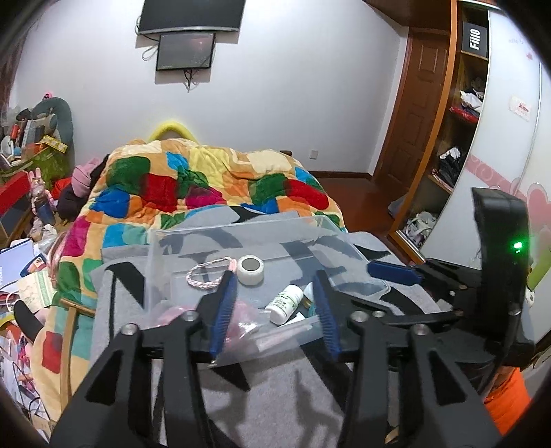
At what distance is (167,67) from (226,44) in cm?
44.9

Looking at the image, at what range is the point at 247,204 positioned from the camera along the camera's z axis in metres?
0.75

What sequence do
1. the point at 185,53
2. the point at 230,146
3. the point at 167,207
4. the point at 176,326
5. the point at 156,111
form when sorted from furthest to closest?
the point at 230,146
the point at 156,111
the point at 185,53
the point at 167,207
the point at 176,326

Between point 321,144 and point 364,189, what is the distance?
2.315 feet

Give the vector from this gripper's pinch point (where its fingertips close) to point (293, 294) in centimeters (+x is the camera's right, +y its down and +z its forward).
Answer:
(2.2, 5.2, 11.5)

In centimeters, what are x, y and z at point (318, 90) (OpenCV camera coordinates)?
(37.2, -116.3, 157.5)

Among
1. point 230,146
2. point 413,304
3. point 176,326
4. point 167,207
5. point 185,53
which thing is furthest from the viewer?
point 230,146

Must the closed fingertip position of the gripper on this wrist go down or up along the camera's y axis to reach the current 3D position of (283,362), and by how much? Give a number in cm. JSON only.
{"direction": "down", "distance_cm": 11.8}

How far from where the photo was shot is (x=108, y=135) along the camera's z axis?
113.9 centimetres

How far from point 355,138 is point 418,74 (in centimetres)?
106.7

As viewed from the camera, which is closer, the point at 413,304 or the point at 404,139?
the point at 413,304

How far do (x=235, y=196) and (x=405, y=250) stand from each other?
127.4cm

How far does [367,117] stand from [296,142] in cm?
88.7

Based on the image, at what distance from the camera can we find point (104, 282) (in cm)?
22.9

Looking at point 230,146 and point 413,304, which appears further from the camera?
point 230,146

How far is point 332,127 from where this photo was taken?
1877 mm

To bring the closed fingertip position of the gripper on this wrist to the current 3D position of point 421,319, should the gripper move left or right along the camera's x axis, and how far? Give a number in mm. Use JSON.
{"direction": "right", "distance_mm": 94}

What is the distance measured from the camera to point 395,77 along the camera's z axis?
1.64 metres

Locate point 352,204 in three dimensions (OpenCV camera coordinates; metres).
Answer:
(0.695, -0.163, 1.835)

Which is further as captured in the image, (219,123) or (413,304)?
(219,123)

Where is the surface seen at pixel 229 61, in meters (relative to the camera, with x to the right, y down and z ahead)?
(-0.340, -1.181, 1.190)

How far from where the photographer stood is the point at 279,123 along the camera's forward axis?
1.68m

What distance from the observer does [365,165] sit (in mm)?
2354

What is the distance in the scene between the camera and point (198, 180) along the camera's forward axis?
73.7 centimetres

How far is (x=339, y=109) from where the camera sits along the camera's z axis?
5.791 feet

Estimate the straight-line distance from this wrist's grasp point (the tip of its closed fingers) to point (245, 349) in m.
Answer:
0.09

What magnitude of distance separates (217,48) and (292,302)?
65.11 inches
